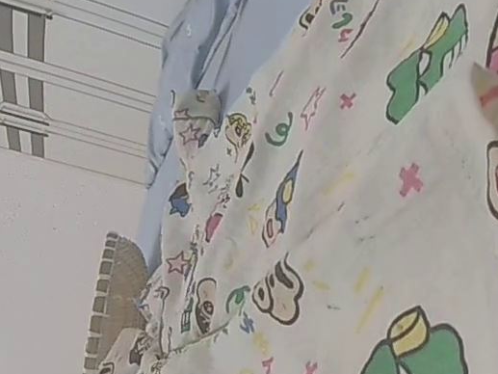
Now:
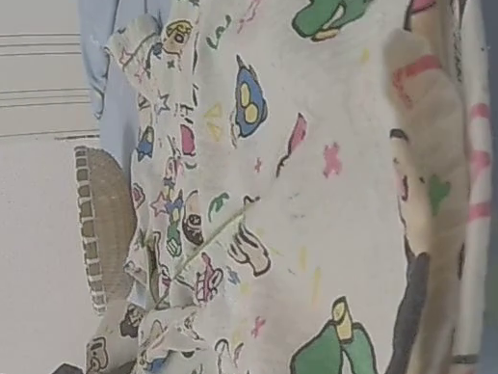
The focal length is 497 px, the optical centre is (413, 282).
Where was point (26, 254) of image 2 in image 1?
[43, 278]
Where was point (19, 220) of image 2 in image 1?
[48, 244]
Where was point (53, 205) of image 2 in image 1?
[84, 241]
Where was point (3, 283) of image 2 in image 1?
[13, 297]
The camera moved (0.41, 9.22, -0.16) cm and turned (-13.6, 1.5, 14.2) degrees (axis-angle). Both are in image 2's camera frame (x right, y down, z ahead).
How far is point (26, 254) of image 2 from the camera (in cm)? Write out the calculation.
In image 1: (43, 278)
Lens distortion: too large to triangulate
Depth by eye ~ 227.3 cm
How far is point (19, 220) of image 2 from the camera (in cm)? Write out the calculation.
In image 1: (48, 244)
Lens distortion: too large to triangulate
Depth by eye ~ 217.8 cm
